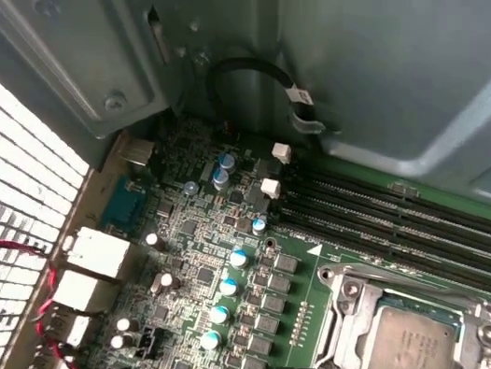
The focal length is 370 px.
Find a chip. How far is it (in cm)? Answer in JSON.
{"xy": [260, 346], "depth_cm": 17.3}
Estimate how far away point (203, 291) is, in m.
0.19
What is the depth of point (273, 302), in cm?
17.8
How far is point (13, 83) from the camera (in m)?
0.11
